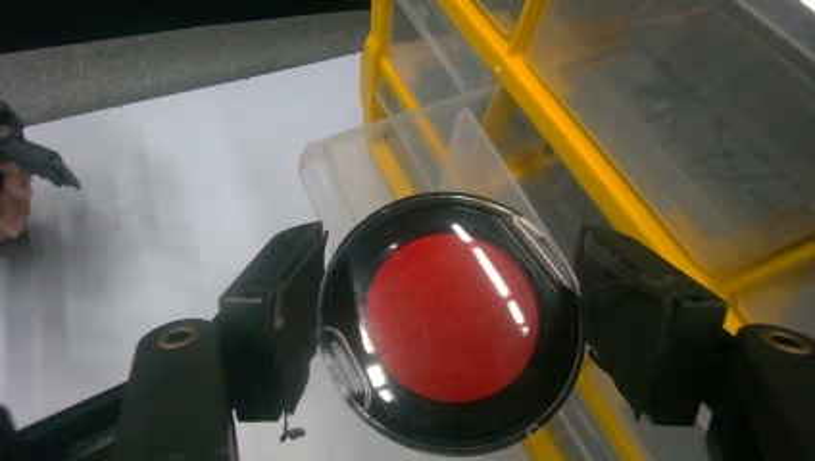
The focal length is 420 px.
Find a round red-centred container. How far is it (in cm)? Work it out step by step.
Pixel: (450, 337)
Endpoints: (320, 324), (579, 324)
Apparent size = 579 - 320 = 259 px
Real size ≈ 4.9 cm
Distance from the camera = focal length × real size / apparent size = 420 × 4.9 / 259 = 7.9 cm
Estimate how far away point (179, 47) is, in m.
1.199
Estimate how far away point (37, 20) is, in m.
1.073
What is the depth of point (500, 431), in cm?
7.0
